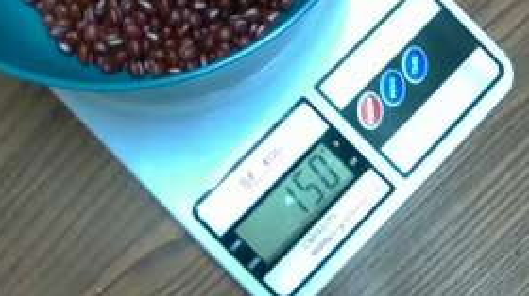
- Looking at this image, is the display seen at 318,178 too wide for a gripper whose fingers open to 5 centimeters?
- no
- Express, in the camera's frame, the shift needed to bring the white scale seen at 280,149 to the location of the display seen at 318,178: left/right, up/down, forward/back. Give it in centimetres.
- 1.6 centimeters right, 1.2 centimeters down and 0.1 centimeters forward
